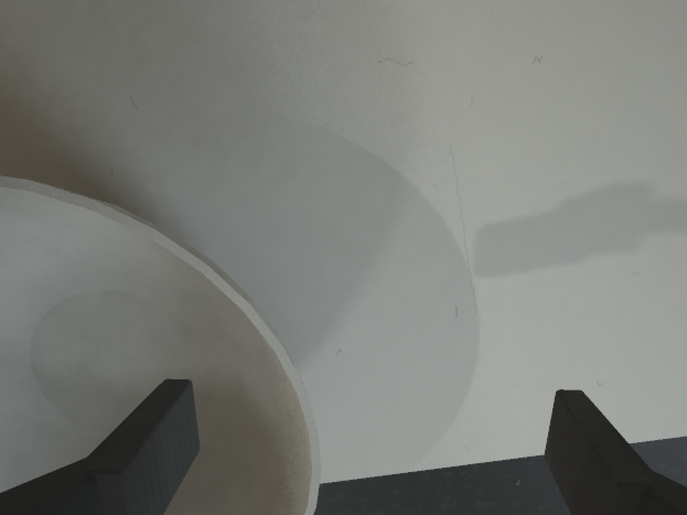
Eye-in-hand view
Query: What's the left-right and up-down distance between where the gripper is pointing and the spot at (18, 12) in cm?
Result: 12 to the left; 11 up
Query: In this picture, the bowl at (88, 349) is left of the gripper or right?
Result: left
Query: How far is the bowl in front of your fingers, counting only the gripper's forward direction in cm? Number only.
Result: 8
